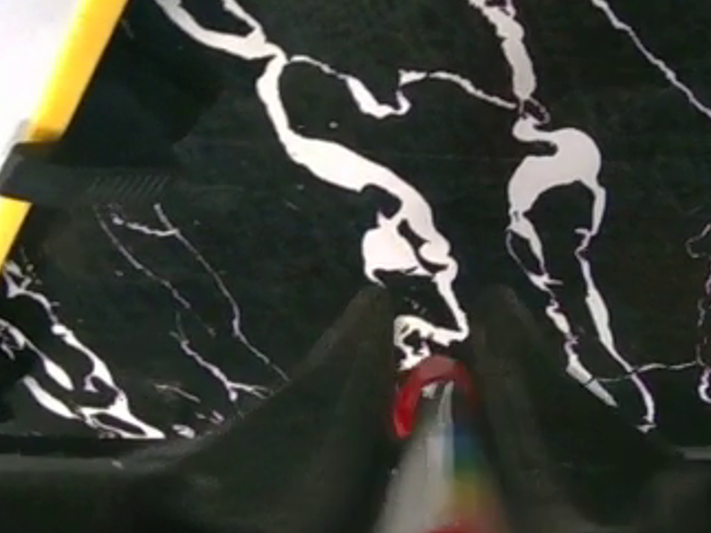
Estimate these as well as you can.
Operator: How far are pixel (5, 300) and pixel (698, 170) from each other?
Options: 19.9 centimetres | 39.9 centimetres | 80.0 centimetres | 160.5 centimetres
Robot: 19.9 centimetres
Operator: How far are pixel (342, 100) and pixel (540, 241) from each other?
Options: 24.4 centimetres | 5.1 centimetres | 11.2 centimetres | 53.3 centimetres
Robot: 5.1 centimetres
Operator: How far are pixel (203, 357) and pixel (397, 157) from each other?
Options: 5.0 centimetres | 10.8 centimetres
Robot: 10.8 centimetres
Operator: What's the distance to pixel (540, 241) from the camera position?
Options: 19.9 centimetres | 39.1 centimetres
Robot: 19.9 centimetres
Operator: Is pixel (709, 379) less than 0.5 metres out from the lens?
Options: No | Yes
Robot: Yes
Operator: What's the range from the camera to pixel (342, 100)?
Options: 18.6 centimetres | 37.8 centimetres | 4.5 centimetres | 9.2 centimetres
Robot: 18.6 centimetres
